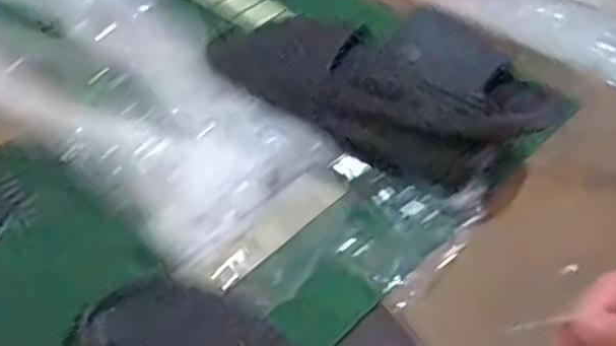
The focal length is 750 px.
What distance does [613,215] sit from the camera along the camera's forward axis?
0.65 meters

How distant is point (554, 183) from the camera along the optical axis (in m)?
0.66

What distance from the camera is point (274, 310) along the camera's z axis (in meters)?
0.50

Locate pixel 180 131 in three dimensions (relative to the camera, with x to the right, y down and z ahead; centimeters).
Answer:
(-10.2, -3.4, 59.7)

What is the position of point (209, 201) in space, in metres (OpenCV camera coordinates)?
(-0.074, 0.021, 0.560)

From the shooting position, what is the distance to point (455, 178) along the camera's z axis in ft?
1.92

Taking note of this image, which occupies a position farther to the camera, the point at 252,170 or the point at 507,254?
the point at 507,254

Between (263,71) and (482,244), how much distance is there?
248 mm

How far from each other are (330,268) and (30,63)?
1.122 feet

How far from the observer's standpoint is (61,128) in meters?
0.62

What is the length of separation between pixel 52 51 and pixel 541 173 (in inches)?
18.01

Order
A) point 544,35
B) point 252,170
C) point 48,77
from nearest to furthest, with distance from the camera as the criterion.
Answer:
point 252,170, point 48,77, point 544,35

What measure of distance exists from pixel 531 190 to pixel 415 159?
139 millimetres

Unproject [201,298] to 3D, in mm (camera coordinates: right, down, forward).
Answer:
(-71, 83, 503)

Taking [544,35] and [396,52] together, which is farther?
[544,35]

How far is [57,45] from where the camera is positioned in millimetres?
687

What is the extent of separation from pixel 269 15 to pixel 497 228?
0.32 metres

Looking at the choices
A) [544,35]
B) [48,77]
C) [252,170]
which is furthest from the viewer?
[544,35]

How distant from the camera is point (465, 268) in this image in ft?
2.21

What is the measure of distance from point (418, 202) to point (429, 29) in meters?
0.15

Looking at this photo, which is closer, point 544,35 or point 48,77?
point 48,77

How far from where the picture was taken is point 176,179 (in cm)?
56.7

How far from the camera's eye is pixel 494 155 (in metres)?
0.58
